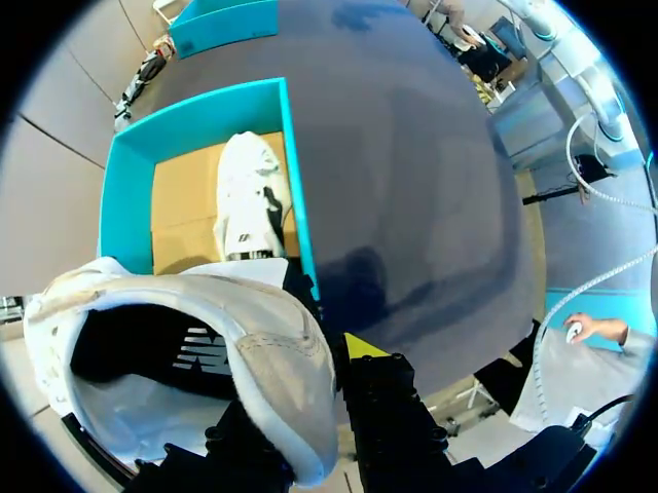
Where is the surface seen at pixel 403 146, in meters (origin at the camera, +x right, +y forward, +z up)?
(0.158, 0.392, 0.218)

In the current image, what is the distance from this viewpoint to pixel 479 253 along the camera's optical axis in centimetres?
40.4

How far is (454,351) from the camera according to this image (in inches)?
15.14

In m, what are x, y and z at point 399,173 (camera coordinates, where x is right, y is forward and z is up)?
(0.140, 0.387, 0.153)

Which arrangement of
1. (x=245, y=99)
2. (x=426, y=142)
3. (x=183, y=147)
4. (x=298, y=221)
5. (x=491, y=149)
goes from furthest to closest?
(x=491, y=149)
(x=426, y=142)
(x=183, y=147)
(x=245, y=99)
(x=298, y=221)

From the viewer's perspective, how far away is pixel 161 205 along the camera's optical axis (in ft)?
1.040

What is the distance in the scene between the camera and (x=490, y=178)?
0.426 metres

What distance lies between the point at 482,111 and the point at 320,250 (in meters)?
0.682

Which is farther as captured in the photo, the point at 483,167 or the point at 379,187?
the point at 483,167

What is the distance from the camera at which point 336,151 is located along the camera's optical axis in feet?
1.222

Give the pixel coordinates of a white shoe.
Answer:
(242,338)

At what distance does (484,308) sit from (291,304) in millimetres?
507

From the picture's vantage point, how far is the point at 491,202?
420 millimetres

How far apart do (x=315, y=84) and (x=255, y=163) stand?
28.4 centimetres

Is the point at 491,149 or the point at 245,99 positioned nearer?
the point at 245,99

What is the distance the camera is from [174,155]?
31.9 cm

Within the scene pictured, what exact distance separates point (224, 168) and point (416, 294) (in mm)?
386

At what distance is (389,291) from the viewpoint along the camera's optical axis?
37.0cm
